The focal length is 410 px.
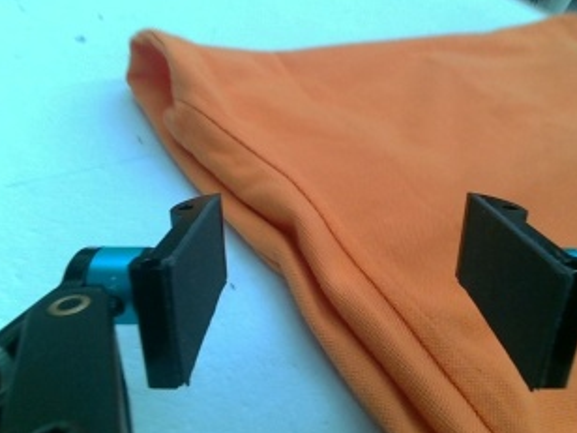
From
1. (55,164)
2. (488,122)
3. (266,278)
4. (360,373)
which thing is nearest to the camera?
(360,373)

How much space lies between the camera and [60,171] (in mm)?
168

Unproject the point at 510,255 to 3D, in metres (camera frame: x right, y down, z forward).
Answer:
(0.047, 0.008, 0.084)

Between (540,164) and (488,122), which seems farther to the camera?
(488,122)

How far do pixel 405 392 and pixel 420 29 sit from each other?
340 millimetres

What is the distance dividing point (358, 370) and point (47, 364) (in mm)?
93

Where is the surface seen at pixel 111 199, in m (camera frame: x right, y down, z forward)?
(-0.069, -0.007, 0.163)

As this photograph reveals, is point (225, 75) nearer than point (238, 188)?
No

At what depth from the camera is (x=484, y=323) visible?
0.144m

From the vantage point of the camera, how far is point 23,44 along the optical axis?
22.7 cm

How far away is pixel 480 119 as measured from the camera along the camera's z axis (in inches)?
10.01

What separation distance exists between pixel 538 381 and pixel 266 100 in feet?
0.596

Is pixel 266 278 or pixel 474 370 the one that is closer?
pixel 474 370

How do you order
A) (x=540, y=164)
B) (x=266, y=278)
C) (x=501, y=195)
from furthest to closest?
(x=540, y=164) > (x=501, y=195) > (x=266, y=278)

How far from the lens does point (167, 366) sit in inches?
2.94

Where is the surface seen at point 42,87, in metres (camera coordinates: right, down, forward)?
(-0.120, -0.063, 0.203)

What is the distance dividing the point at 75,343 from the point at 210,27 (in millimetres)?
270

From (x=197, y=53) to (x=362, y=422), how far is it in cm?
17.8

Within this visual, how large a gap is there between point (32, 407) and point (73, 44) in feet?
0.789

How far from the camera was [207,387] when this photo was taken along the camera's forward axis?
0.394 feet

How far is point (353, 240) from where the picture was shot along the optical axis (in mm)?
153

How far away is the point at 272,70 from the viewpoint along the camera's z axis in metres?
0.241

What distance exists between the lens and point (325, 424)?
0.388 ft
